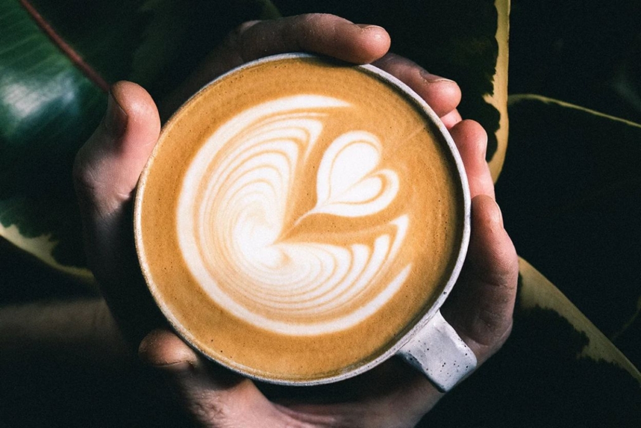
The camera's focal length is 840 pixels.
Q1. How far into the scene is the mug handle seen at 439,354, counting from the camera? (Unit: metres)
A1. approximately 0.255m

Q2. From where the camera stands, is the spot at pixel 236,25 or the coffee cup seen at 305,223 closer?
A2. the coffee cup seen at 305,223

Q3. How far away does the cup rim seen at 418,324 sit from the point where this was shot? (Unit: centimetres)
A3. approximately 25.2cm

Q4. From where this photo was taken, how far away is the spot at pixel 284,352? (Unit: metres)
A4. approximately 0.256m

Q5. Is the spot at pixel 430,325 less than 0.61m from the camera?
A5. yes

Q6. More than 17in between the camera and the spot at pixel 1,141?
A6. no

